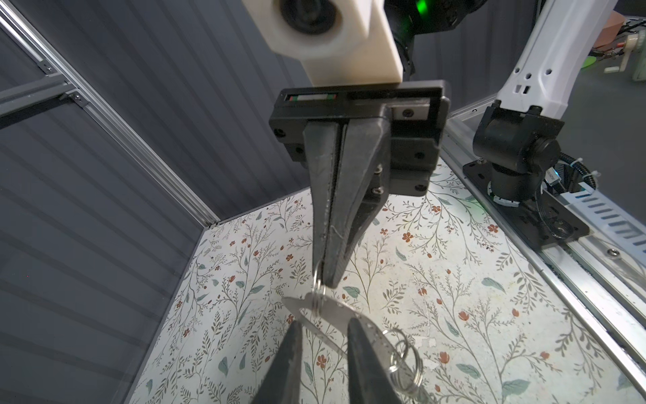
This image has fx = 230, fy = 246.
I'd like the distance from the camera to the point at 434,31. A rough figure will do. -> 177 millimetres
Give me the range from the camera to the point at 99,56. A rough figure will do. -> 500 millimetres
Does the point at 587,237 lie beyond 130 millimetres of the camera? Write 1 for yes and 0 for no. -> 1
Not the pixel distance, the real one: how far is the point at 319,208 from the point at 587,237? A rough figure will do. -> 401 millimetres
